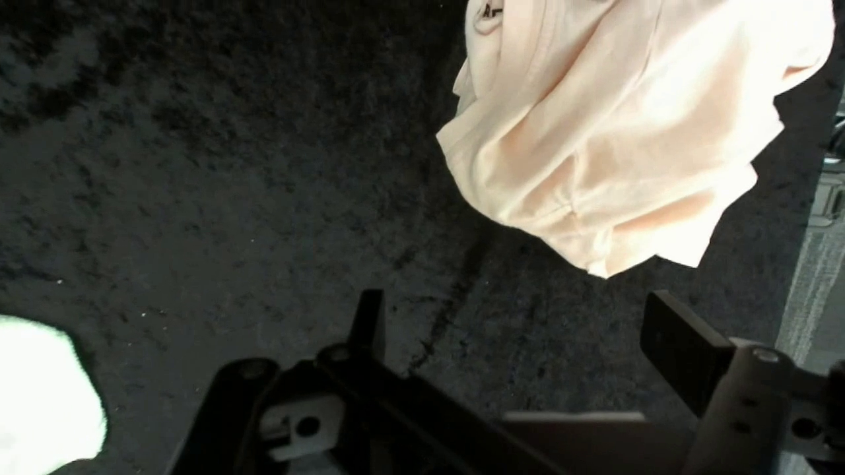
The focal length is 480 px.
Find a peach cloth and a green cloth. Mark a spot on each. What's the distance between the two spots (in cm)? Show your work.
Peach cloth: at (614, 124), depth ≈ 20.6 cm
Green cloth: at (51, 406), depth ≈ 32.6 cm
Offset across the image ≈ 36.9 cm
Depth offset = 32.6 - 20.6 = 12.0 cm
Straight-line distance = √(offset across the image² + depth offset²) = √(36.9² + 12.0²) = 38.8 cm
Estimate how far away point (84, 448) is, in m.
0.34
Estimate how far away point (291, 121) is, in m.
0.28
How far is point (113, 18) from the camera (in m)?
0.26
